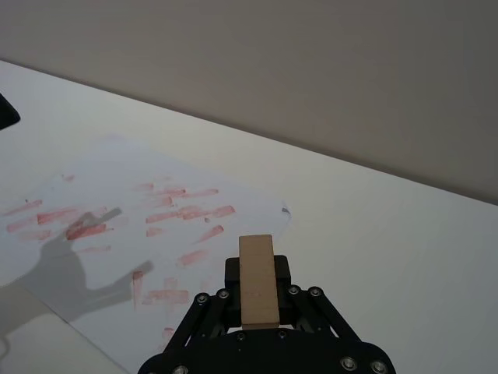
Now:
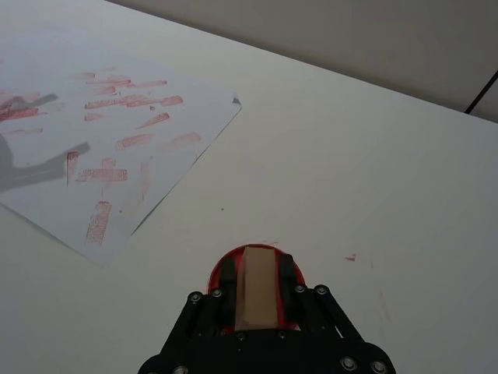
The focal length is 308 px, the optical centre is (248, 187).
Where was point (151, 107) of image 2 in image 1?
[206, 219]
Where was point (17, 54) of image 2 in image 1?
[87, 168]
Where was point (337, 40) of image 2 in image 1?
[379, 144]
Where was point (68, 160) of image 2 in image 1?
[134, 280]
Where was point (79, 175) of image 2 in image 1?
[145, 297]
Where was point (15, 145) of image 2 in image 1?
[88, 264]
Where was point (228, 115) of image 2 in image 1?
[278, 226]
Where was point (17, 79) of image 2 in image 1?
[87, 194]
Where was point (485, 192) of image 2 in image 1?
out of view
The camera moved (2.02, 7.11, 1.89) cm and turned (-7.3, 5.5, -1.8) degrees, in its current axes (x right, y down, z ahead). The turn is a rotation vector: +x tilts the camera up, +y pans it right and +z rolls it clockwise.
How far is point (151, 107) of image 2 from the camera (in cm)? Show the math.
In image 1: (206, 219)
Lens distortion: small
With the camera's turn undone = (206, 219) rotated by (7.3, -5.5, 1.8) degrees = (175, 178)
Shift in y = 178 − 107 = 71 px
Pixels from centre = 178 − 187 = -9 px
Depth = (focal length × move down − pixels from centre × move ahead) ÷ shift = (308 × 7.11 − (-9) × 1.89) ÷ 71 = (2189.88 − (-17.01)) ÷ 71 = 2206.89 ÷ 71 = 31.1 cm
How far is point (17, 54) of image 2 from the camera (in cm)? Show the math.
In image 1: (87, 168)
Lens distortion: small
With the camera's turn undone = (87, 168) rotated by (7.3, -5.5, 1.8) degrees = (45, 120)
Shift in y = 120 − 54 = 66 px
Pixels from centre = 120 − 187 = -67 px
Depth = (focal length × move down − pixels from centre × move ahead) ÷ shift = (308 × 7.11 − (-67) × 1.89) ÷ 66 = (2189.88 − (-126.63)) ÷ 66 = 2316.51 ÷ 66 = 35.1 cm
